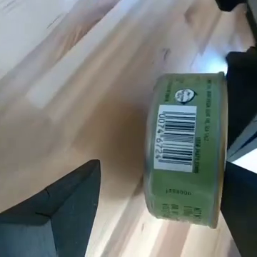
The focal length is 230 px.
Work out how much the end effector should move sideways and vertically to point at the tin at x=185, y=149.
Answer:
0.4 inches right and 0.7 inches up
